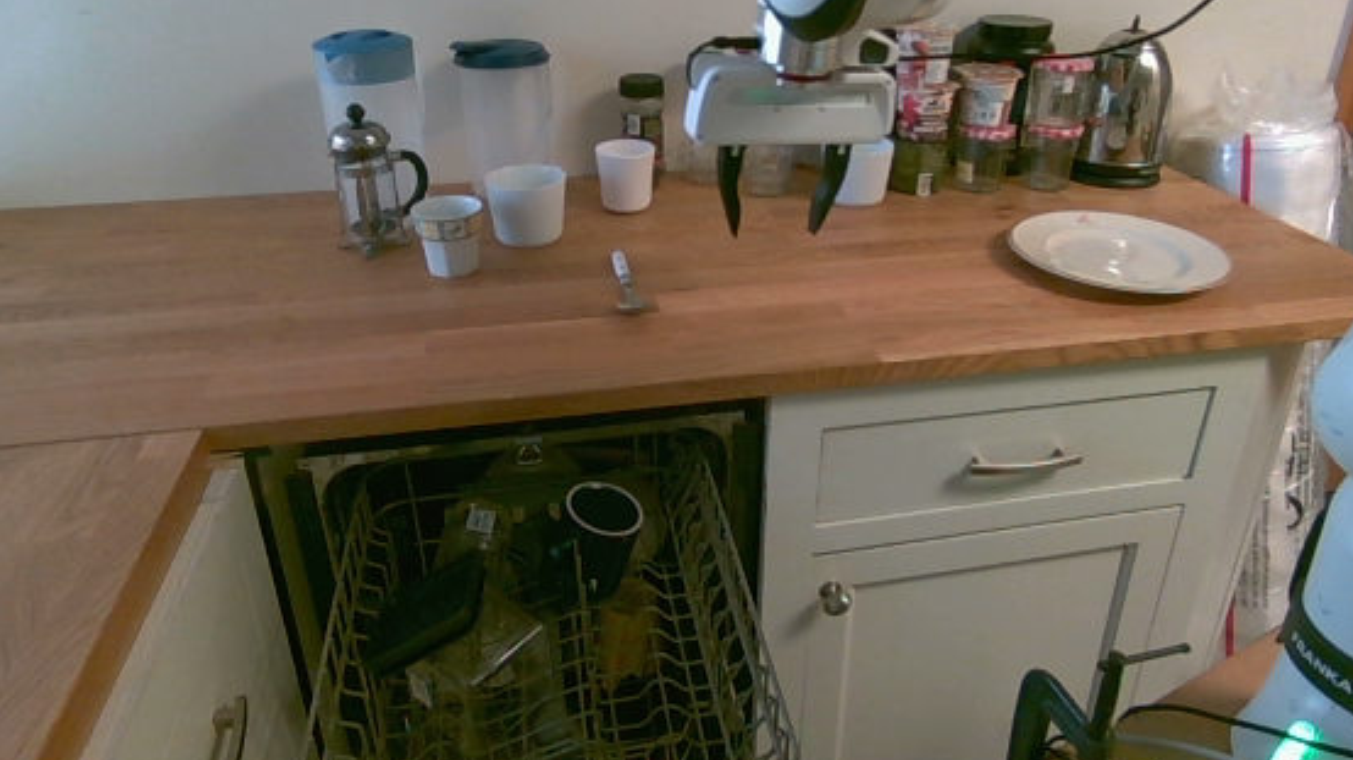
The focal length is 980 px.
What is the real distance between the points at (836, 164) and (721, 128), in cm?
13.0
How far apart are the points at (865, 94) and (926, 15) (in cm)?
13.4
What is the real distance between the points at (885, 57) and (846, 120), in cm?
6.9
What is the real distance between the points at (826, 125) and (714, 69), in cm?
12.6
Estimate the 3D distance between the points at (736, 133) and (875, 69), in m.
0.139
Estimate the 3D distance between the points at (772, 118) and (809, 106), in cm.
3.6
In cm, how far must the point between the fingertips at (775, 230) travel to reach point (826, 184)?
6.9
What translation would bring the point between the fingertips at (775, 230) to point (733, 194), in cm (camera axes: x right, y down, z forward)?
-4.4, -3.2, -4.4
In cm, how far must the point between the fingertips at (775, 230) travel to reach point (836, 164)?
8.9
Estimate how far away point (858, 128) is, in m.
0.925
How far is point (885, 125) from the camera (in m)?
0.931
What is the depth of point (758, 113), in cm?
89.1
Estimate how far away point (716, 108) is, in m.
0.878
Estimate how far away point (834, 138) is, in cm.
92.4
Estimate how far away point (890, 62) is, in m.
0.886
